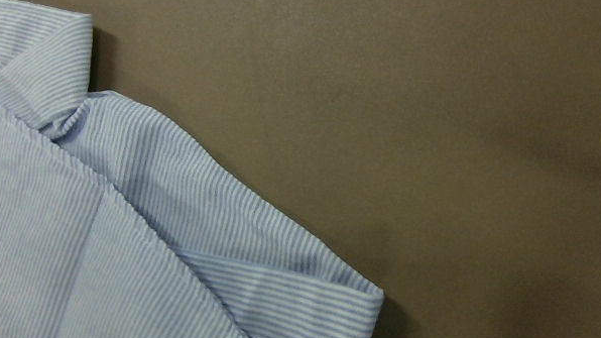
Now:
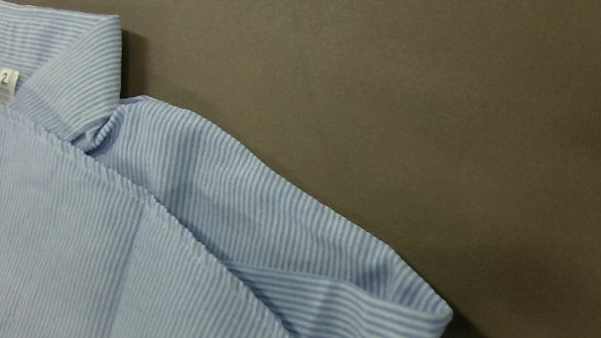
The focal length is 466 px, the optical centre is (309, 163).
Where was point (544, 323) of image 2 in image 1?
[444, 313]
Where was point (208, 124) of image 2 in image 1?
[166, 121]
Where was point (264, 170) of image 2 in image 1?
[215, 166]
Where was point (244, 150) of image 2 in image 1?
[198, 147]
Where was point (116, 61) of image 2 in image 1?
[86, 57]
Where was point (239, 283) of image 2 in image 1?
[185, 267]
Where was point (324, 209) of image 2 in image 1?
[265, 205]
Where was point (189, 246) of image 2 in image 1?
[141, 232]
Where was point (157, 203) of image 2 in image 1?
[115, 191]
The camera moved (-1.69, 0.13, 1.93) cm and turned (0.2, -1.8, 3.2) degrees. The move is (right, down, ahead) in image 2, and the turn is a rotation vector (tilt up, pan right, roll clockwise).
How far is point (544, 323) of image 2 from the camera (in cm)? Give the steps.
Match in image 1: (444, 313)
Lens distortion: small
Corrected for the turn = (444, 313) rotated by (-0.2, 1.8, -3.2) degrees = (469, 308)
Parallax in x = 469 − 544 = -75 px
Pixels from centre = 469 − 309 = 160 px
Depth = (focal length × move right − pixels from centre × move ahead) / parallax = (466 × (-1.69) − 160 × 1.93) / (-75) = (-787.54 − 308.8) / (-75) = -1096.34 / (-75) = 14.6 cm
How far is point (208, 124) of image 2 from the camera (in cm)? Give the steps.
Match in image 1: (166, 121)
Lens distortion: small
Corrected for the turn = (166, 121) rotated by (-0.2, 1.8, -3.2) degrees = (180, 131)
Parallax in x = 180 − 208 = -28 px
Pixels from centre = 180 − 309 = -129 px
Depth = (focal length × move right − pixels from centre × move ahead) / parallax = (466 × (-1.69) − (-129) × 1.93) / (-28) = (-787.54 − (-248.97)) / (-28) = -538.57 / (-28) = 19.2 cm
